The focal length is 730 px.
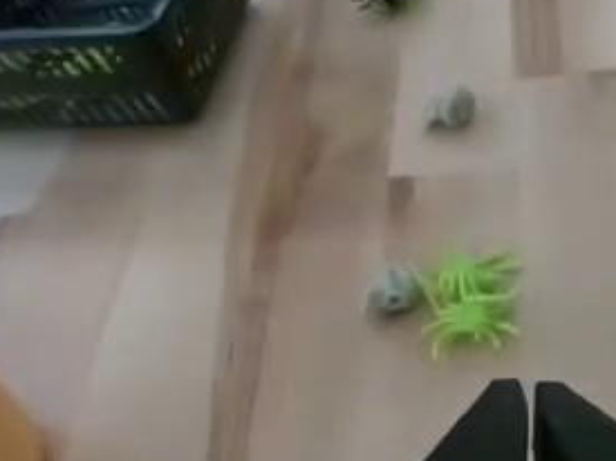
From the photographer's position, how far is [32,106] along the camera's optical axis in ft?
1.00

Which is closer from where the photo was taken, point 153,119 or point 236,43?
point 153,119

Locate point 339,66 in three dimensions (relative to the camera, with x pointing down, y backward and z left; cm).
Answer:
(-6.4, -29.5, -1.4)

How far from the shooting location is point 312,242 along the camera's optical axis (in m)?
0.24

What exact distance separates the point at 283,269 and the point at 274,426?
2.13 inches

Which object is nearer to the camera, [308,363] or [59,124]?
[308,363]

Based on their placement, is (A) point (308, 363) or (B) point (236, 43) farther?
(B) point (236, 43)

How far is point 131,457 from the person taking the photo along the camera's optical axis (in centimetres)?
21.0

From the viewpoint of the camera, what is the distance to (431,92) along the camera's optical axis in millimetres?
271

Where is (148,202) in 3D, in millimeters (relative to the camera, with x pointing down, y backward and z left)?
(-9, -276, 54)

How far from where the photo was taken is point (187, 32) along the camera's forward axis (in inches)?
10.89

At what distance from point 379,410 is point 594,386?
2.29 inches

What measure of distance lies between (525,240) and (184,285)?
0.11m

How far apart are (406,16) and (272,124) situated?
0.07m

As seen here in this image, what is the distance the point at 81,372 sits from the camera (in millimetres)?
235

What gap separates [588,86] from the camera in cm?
24.9

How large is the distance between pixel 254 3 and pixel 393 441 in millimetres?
223

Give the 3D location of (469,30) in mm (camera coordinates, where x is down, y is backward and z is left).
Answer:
(-79, -287, -64)

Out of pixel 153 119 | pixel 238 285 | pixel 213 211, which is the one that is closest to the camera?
pixel 238 285

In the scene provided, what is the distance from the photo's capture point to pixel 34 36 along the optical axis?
26.6 centimetres

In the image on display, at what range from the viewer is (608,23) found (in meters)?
0.27

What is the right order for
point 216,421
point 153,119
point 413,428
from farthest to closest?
1. point 153,119
2. point 216,421
3. point 413,428
